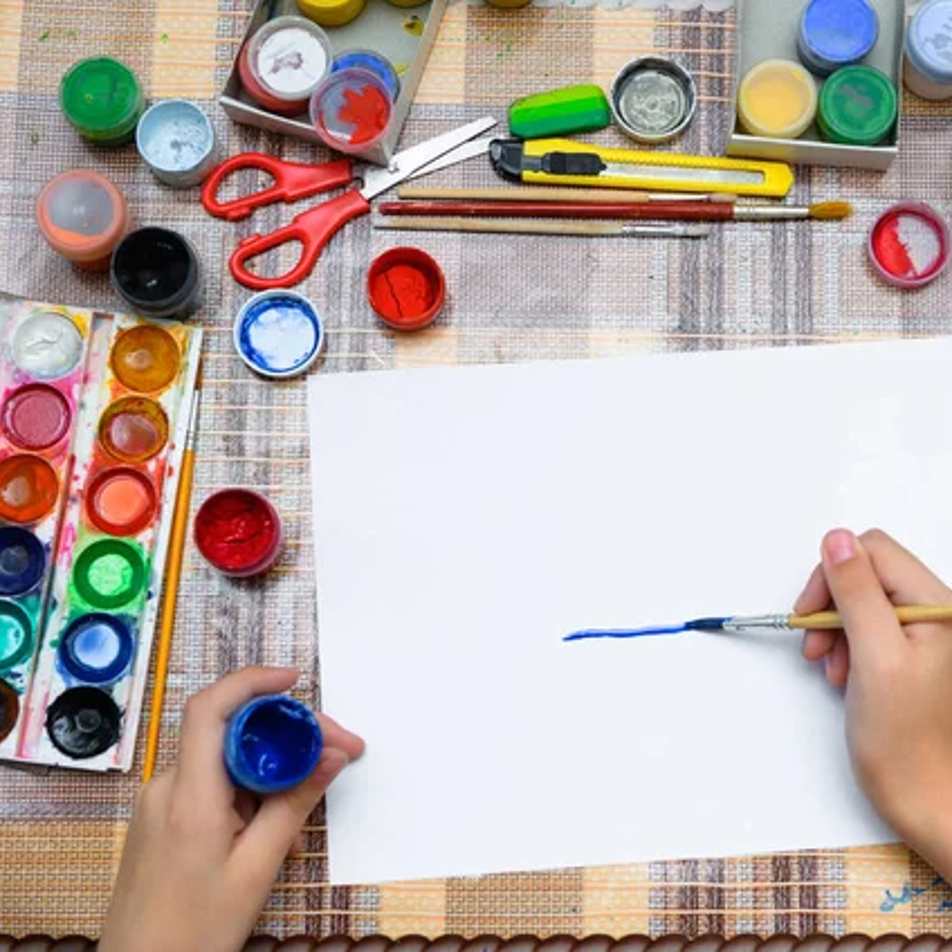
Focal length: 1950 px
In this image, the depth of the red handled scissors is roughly 32.0 inches.
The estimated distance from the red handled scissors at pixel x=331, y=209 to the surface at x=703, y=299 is 6.3 inches.
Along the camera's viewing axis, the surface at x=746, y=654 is 31.3 inches out.
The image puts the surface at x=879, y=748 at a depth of 30.0 inches.
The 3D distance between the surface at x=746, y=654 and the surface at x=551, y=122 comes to 9.3 inches.
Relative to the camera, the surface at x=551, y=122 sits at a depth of 32.2 inches.
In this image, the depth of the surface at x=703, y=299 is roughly 32.3 inches.
